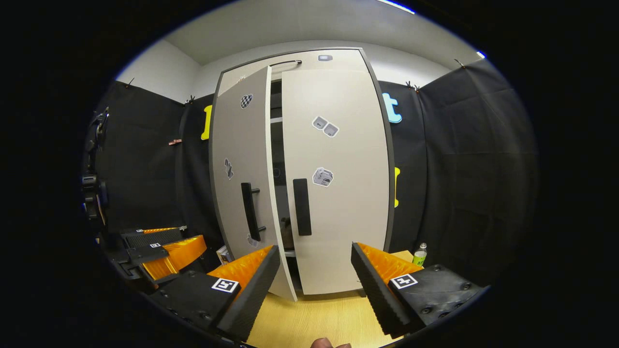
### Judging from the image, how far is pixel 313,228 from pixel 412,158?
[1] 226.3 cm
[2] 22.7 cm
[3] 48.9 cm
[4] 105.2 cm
4

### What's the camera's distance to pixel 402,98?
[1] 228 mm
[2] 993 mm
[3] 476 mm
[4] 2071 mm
2

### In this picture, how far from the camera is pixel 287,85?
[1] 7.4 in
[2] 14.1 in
2

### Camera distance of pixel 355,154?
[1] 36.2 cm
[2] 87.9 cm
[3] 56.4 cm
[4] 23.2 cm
1

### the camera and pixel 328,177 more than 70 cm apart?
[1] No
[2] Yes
1

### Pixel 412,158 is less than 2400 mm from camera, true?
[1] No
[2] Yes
2

